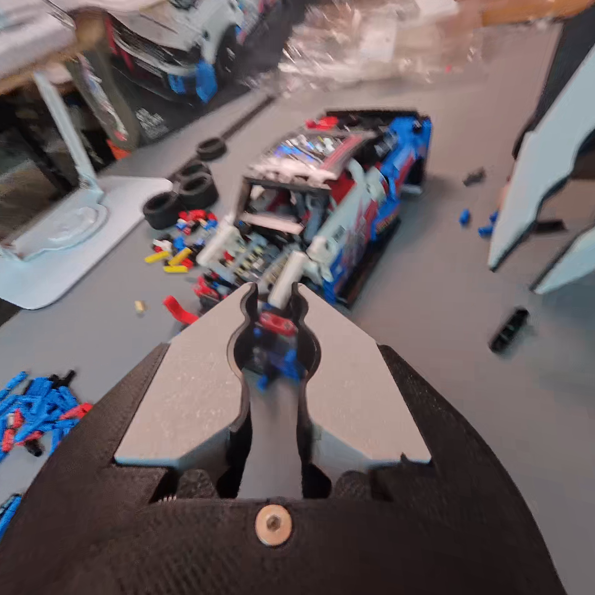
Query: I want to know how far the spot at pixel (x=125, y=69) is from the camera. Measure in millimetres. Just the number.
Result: 436
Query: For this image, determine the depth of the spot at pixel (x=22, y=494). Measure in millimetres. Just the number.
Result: 169
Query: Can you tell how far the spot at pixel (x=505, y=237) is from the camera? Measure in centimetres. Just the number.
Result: 16.4
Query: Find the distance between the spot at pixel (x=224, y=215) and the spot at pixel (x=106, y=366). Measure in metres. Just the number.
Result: 0.189
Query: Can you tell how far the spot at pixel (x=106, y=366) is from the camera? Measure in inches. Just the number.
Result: 8.8
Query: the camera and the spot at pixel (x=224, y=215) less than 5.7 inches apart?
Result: no
